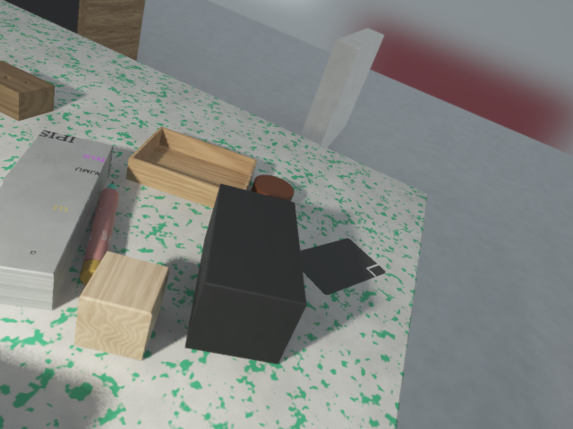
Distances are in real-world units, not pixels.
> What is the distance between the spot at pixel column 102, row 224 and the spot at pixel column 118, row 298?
10.3 cm
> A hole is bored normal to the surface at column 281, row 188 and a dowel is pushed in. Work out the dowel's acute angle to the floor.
90 deg
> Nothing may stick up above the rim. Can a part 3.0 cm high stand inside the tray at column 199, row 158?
No
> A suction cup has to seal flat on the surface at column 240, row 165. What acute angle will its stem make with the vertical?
90 deg
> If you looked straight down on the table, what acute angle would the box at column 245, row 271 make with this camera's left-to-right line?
87 deg
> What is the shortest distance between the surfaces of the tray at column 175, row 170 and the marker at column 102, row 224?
2.3 cm
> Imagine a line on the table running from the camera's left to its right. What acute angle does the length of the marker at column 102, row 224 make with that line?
78 deg
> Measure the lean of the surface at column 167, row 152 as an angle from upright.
88 deg
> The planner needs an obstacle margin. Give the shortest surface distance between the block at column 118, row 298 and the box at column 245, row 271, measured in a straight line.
2.1 cm
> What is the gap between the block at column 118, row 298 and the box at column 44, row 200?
2.2 cm
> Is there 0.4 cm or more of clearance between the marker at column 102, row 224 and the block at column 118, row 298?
Yes
